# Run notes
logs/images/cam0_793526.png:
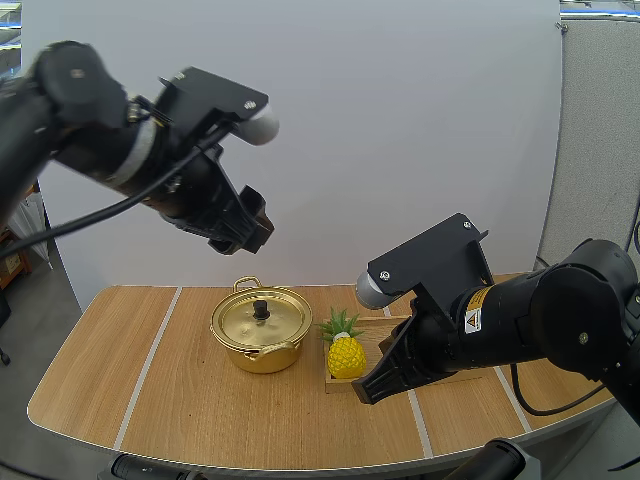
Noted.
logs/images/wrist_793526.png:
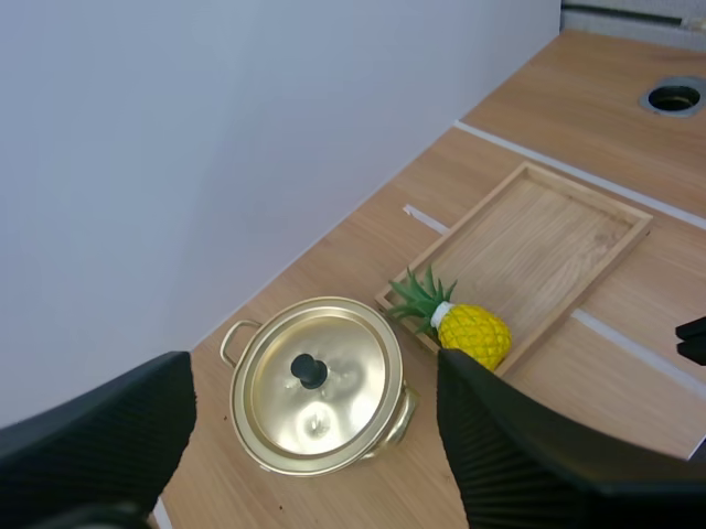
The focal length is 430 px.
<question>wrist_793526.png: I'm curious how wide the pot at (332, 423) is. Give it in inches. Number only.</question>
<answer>6.6</answer>
